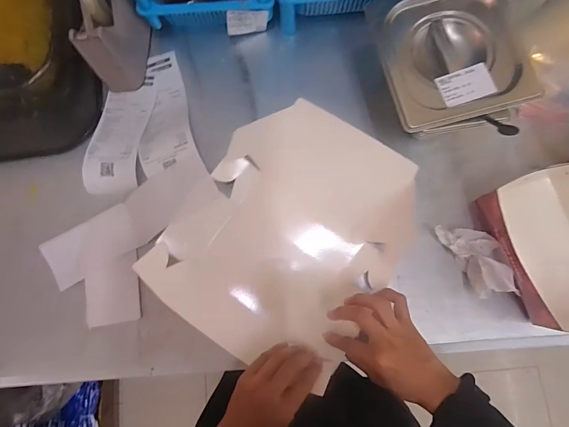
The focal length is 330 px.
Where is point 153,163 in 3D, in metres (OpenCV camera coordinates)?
(-0.178, -0.069, 0.455)

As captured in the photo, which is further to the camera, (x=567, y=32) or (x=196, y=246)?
(x=567, y=32)

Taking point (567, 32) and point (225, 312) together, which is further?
point (567, 32)

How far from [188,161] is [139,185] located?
0.259ft

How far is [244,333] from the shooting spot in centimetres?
43.5

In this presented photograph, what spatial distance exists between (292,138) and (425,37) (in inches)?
8.05

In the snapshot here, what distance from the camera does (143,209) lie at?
1.529 ft

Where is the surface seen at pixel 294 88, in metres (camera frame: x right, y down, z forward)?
(0.016, -0.191, 0.511)

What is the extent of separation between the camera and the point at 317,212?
463mm

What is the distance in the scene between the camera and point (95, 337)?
0.45m

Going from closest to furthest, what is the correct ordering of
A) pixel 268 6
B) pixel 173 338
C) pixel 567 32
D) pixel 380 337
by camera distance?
1. pixel 380 337
2. pixel 173 338
3. pixel 268 6
4. pixel 567 32

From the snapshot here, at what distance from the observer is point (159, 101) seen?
1.649ft

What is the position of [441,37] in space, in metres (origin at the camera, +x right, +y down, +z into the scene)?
(0.191, -0.214, 0.407)

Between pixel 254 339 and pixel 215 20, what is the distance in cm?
46.0

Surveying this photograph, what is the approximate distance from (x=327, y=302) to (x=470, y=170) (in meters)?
0.28

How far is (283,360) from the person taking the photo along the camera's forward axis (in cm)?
38.5

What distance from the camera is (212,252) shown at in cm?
46.0

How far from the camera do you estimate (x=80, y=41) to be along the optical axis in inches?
16.89

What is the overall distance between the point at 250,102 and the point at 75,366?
1.444ft

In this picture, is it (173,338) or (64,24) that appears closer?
(173,338)

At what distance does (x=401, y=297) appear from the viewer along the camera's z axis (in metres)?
0.40

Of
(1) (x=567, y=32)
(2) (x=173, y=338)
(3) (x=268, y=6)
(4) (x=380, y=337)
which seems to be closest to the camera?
(4) (x=380, y=337)

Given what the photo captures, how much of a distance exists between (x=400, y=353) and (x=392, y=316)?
0.128 ft
